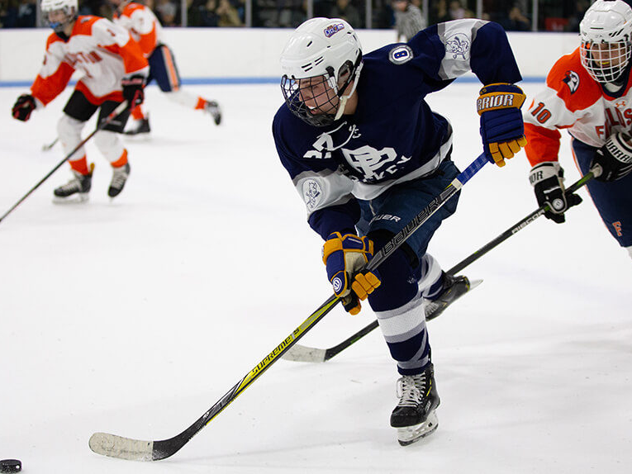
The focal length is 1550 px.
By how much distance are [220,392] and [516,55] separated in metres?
18.5

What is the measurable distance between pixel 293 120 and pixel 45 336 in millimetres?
1637

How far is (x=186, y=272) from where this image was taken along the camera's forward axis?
6542 millimetres

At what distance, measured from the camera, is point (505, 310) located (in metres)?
5.50

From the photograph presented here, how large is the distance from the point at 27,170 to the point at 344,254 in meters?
7.64

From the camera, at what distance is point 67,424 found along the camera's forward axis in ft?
12.8

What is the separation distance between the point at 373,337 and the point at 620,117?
105 centimetres

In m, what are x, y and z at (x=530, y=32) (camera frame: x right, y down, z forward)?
(3.16, -3.01, 22.79)

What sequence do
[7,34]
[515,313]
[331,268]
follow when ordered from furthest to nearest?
[7,34], [515,313], [331,268]

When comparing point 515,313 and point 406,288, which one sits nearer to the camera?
point 406,288

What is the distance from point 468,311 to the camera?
548 cm

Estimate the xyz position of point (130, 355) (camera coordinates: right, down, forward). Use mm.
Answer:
(-573, 367, 4799)

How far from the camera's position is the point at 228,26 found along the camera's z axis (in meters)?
21.9

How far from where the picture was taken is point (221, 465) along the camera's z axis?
138 inches

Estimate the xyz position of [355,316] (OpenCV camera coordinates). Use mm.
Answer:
(141, 283, 5500)

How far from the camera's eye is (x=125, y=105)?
893 centimetres

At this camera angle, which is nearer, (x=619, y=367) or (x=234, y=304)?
(x=619, y=367)

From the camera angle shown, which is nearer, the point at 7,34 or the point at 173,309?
the point at 173,309

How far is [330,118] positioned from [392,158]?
1.13 ft

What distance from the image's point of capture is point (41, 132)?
46.3ft

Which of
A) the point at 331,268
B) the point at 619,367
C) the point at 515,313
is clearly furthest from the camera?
the point at 515,313

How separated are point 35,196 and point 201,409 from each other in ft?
18.8

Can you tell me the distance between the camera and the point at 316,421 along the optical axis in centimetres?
391
